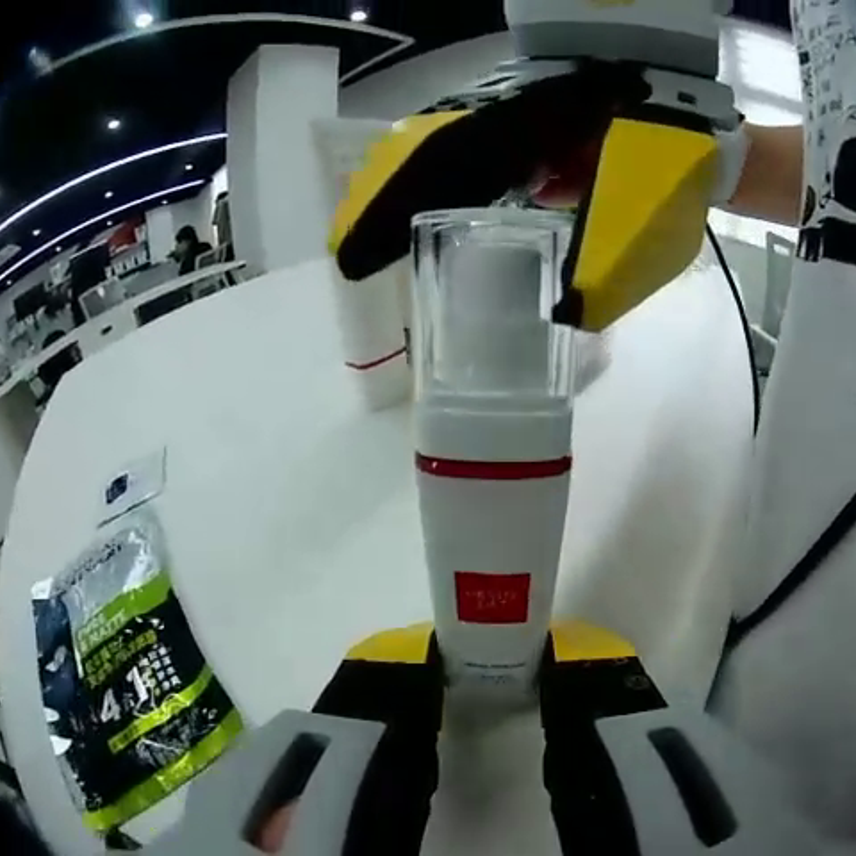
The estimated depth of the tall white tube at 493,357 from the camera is 6.1 cm.
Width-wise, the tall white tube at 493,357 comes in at 2.7 cm.
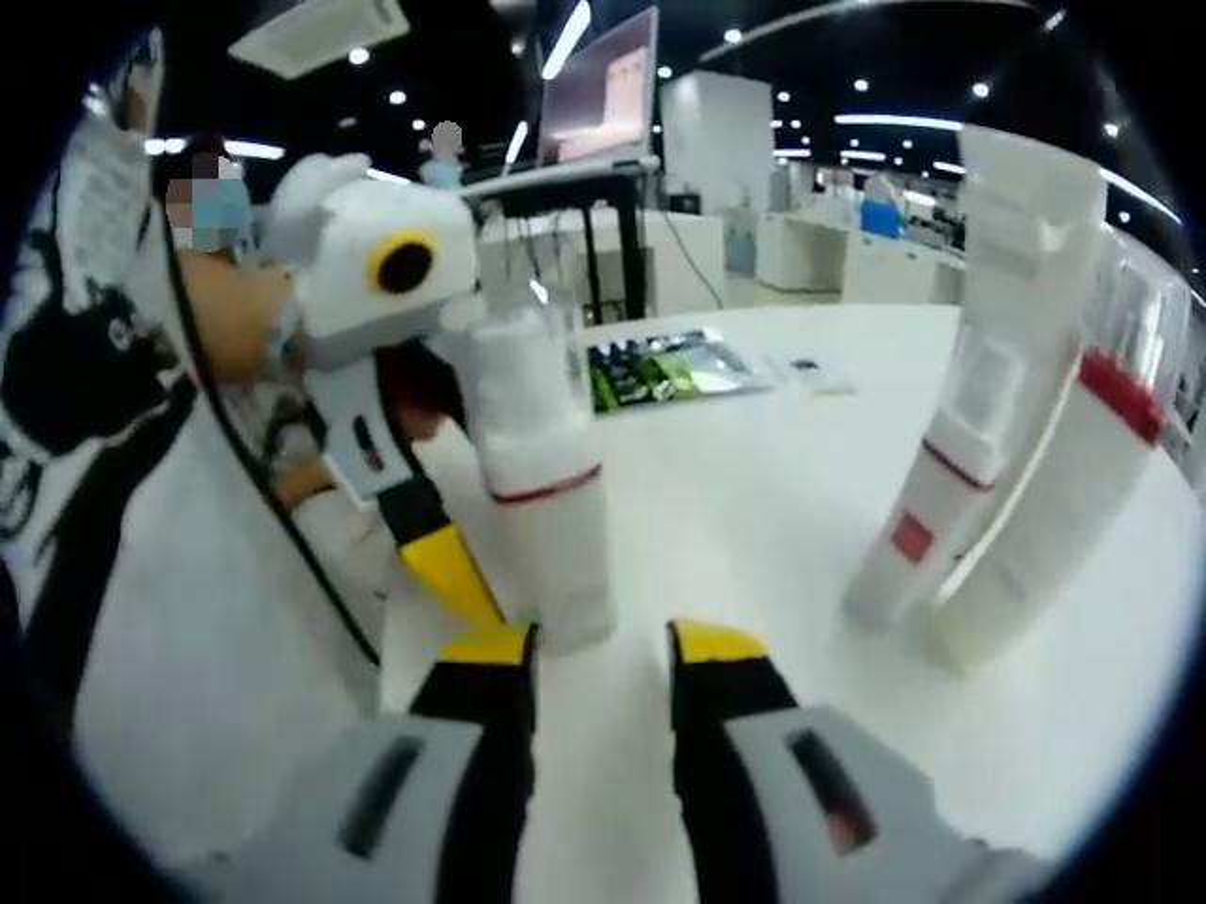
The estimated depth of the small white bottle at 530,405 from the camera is 9.4 cm.
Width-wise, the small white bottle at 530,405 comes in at 3.1 cm.
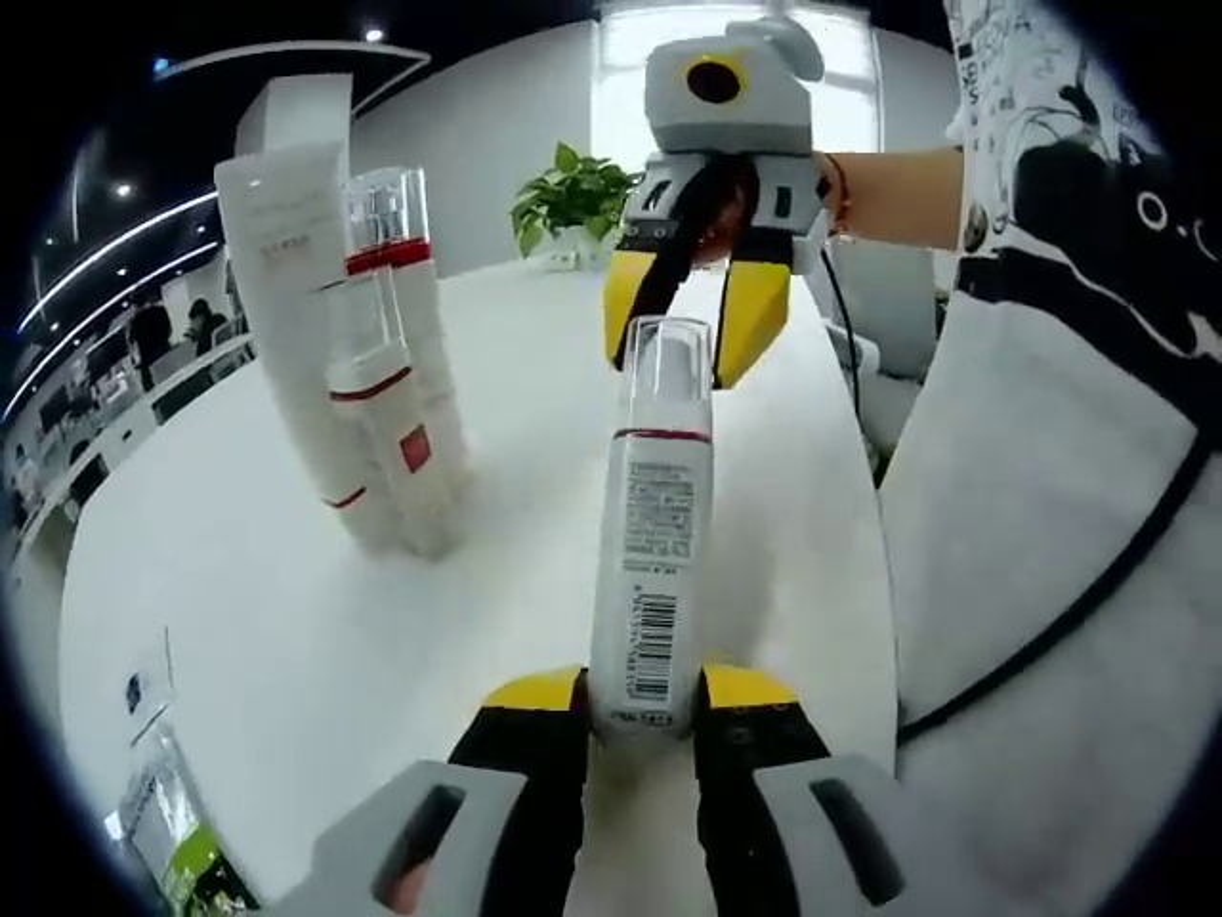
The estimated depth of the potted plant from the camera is 85.1 cm.
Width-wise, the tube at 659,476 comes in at 2.7 cm.
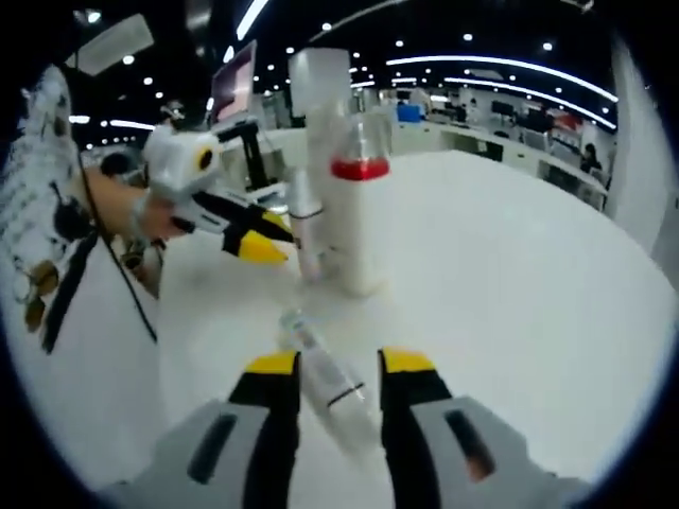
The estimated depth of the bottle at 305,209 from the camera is 18.5 cm.
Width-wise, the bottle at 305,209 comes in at 2.8 cm.
